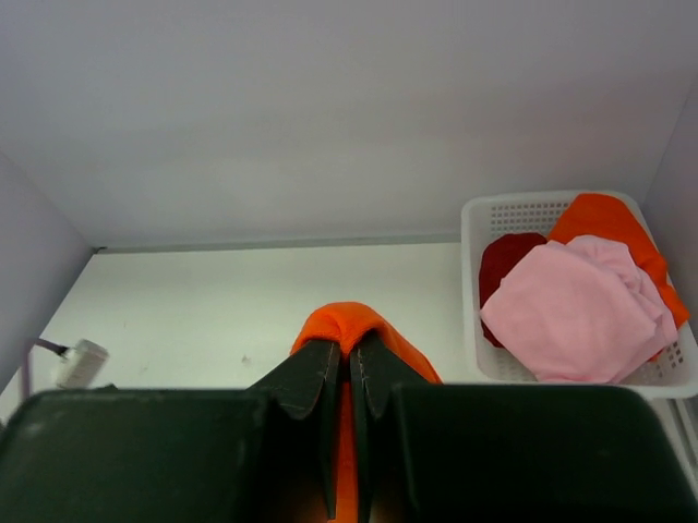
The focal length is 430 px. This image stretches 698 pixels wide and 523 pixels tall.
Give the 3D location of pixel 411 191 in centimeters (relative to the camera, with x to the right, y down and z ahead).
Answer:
(12.1, -12.5, 78.5)

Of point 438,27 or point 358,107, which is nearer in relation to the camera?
point 438,27

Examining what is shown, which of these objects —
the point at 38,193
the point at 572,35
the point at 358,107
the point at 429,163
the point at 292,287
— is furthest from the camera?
the point at 38,193

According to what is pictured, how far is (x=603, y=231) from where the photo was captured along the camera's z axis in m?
0.612

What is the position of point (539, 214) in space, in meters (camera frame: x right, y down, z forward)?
(0.329, -0.077, 0.724)

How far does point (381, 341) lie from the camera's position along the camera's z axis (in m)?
0.108

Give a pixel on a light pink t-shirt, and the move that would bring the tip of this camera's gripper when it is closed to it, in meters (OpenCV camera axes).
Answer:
(578, 311), offset (0.295, 0.044, 0.390)

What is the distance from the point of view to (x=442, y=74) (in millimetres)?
611

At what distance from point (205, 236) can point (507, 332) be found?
67.1 centimetres

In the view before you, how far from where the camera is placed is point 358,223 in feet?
2.847

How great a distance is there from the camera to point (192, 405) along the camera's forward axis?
37 mm

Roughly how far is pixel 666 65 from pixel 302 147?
534 mm

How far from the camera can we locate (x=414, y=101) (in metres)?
0.649

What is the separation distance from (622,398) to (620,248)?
61.5 cm

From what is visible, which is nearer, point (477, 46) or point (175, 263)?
point (477, 46)

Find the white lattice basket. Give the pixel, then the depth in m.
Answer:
(471, 286), 0.627 m

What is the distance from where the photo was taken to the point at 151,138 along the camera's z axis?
2.526ft

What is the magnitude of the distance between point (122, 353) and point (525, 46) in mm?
840

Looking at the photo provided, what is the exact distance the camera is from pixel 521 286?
0.586 meters
